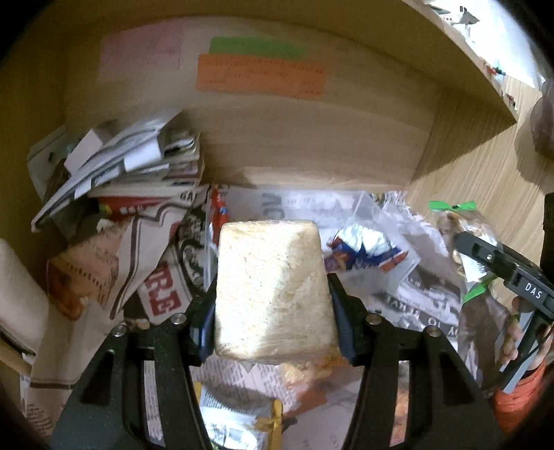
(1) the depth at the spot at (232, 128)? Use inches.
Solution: It's 12.6 in away.
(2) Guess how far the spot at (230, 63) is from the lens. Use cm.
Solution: Close to 24.7 cm.
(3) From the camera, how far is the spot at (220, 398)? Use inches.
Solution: The spot at (220, 398) sits about 5.6 in away.
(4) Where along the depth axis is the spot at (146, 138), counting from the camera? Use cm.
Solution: Somewhere near 17.1 cm.
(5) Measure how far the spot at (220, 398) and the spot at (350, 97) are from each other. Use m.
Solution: That's roughly 0.468 m.
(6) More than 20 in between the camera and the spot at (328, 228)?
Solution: no
